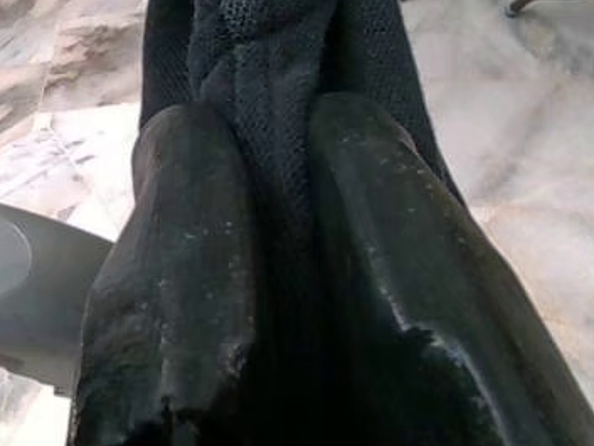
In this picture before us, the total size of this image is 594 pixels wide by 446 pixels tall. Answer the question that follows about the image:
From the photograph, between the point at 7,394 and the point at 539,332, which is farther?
the point at 7,394

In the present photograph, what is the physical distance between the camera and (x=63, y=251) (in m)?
0.321

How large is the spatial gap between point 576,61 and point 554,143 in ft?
0.505

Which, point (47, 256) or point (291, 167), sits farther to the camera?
point (47, 256)

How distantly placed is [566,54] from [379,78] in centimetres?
106.0

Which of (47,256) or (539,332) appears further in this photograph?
(47,256)

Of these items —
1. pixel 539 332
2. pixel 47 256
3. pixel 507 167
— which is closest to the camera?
pixel 539 332

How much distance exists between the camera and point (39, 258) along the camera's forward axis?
31.0 cm

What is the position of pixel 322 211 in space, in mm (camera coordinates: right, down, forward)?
(3, -1, 76)

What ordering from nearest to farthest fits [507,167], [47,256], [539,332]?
[539,332] < [47,256] < [507,167]

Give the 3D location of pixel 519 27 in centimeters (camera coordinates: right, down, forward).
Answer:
(35.0, -31.3, 111.3)

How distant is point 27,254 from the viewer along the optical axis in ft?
1.007

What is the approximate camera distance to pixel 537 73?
41.26 inches

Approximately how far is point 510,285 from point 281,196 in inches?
1.03

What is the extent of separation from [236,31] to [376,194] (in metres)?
0.031

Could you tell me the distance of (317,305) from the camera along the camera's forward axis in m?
0.074

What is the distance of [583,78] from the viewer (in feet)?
3.365

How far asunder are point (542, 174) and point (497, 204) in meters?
0.073

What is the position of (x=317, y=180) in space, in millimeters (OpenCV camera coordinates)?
(2, -5, 79)

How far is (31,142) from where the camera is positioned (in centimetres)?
131.6

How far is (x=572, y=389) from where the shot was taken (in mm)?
77

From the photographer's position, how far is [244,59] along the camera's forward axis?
86 millimetres
